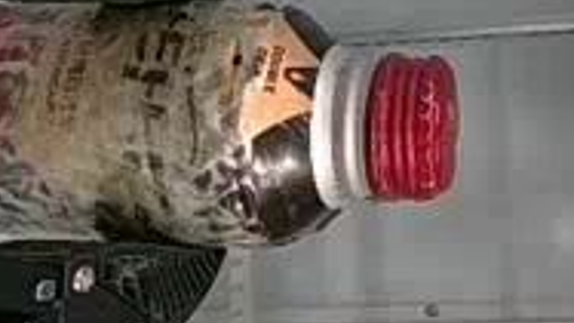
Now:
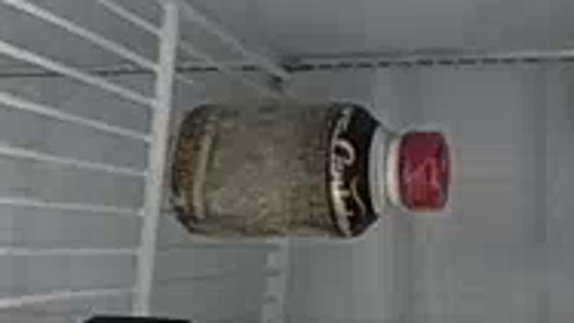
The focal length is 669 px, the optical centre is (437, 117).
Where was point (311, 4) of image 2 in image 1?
out of view
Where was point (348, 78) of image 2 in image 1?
hidden
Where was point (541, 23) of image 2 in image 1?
[497, 2]
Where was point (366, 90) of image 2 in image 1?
hidden
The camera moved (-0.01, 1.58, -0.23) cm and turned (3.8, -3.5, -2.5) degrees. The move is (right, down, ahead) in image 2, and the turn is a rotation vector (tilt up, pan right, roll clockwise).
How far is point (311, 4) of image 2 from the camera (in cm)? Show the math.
In image 1: out of view, so can't triangulate
Depth by eye: about 35.3 cm
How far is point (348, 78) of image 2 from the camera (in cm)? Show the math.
In image 1: hidden, so can't triangulate
Depth by eye: about 47.7 cm
